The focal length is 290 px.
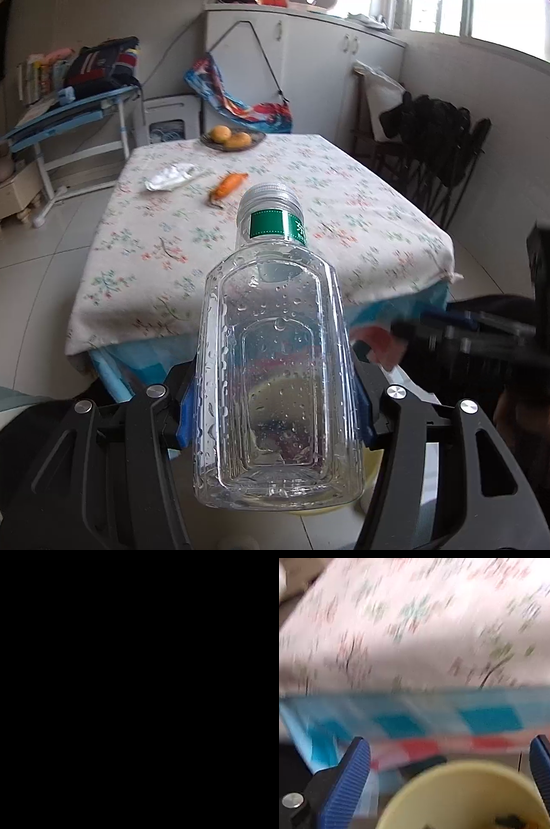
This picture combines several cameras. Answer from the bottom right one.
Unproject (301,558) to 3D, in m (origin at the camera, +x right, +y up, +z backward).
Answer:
(-0.736, 0.822, -1.594)

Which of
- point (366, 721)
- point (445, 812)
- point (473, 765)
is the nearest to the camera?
point (473, 765)

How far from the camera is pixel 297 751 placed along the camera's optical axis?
0.41 m

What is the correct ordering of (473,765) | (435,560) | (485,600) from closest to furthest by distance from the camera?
(485,600) < (435,560) < (473,765)

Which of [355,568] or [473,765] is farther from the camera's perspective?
[355,568]

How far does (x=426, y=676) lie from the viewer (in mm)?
210

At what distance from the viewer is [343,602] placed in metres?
0.28

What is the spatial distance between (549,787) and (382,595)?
0.21m

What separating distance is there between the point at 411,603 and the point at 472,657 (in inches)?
2.59

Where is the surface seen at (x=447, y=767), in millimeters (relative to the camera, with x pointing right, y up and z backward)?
(35, -82, -313)

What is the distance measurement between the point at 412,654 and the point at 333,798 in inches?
5.30

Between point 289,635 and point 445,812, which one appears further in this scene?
point 445,812

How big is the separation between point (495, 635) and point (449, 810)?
0.972ft

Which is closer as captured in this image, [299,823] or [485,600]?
[299,823]

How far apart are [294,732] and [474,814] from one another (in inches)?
11.32

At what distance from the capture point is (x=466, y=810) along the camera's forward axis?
0.40m

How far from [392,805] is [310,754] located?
13.1cm

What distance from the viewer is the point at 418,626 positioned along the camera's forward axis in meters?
0.19

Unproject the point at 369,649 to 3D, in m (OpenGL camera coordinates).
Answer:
(-0.034, 0.032, -0.216)

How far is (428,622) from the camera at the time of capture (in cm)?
18.7

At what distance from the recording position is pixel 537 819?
1.217ft

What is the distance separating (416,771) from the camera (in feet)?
1.77

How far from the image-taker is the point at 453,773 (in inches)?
12.27
